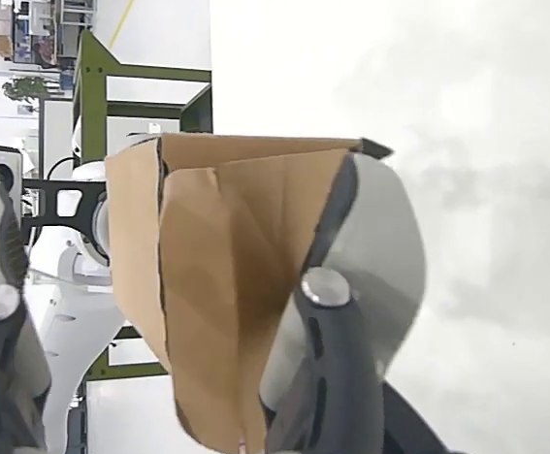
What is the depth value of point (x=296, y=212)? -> 10.9 cm
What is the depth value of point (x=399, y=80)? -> 35.4 cm
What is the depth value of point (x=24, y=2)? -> 434.1 cm
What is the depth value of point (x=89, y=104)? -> 88.6 cm
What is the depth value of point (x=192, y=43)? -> 228.7 cm
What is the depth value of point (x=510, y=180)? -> 28.7 cm
